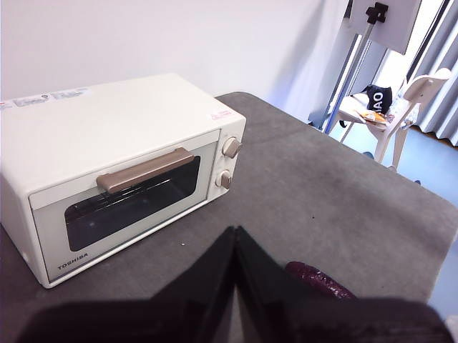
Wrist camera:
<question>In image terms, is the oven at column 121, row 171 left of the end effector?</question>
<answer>Yes.</answer>
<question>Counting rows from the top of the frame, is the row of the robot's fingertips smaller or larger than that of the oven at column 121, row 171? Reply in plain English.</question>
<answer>The row number is larger for the robot's fingertips.</answer>
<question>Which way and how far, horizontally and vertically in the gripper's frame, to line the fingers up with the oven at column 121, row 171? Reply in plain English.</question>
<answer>To center the oven at column 121, row 171 on the tool axis, the gripper moves 5.7 inches left and 2.9 inches down.</answer>
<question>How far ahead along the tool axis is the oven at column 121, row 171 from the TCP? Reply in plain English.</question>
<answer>The forward distance from the fingertips along the tool axis to the oven at column 121, row 171 is 11.2 inches.</answer>
